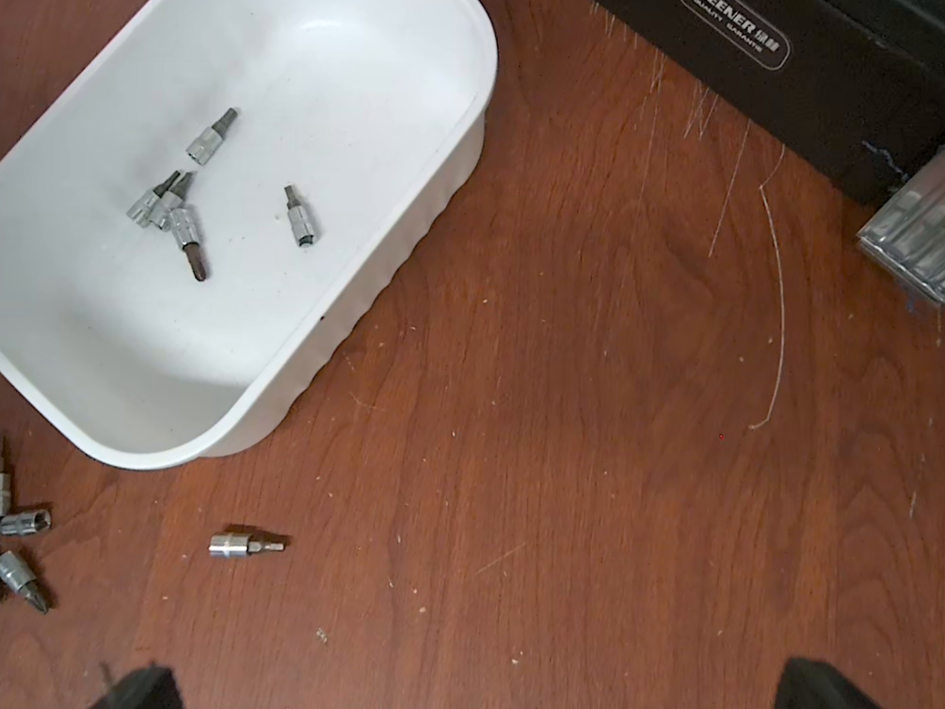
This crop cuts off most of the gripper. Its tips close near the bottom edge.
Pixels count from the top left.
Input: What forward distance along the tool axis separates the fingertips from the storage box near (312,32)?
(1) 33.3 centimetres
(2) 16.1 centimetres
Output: 1
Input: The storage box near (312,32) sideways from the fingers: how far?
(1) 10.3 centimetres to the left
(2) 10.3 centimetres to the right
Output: 1
